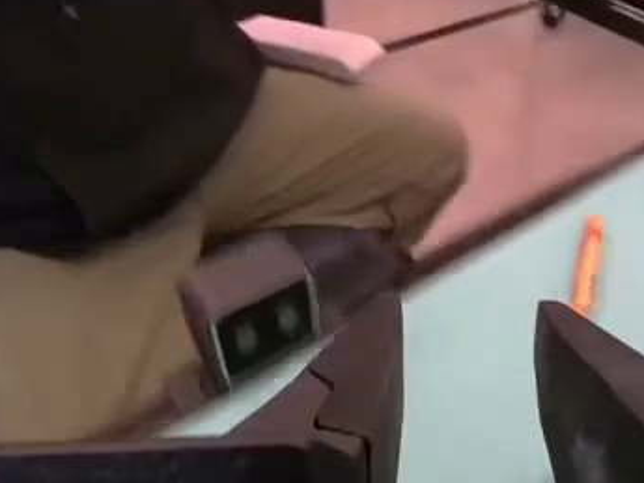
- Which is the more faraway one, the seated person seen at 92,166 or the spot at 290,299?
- In terms of distance to the camera, between the seated person seen at 92,166 and the spot at 290,299 the larger belongs to the seated person seen at 92,166.
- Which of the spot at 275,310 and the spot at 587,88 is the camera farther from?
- Of the spot at 275,310 and the spot at 587,88, the camera is farther from the spot at 587,88.
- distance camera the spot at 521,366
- In camera coordinates, the spot at 521,366 has a depth of 10.1 in.
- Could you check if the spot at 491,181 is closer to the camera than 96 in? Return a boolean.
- True
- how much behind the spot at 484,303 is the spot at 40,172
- Depth-wise, the spot at 40,172 exceeds the spot at 484,303 by 5.4 in.
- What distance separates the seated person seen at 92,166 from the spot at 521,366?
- The 3D distance between the seated person seen at 92,166 and the spot at 521,366 comes to 12.2 in.
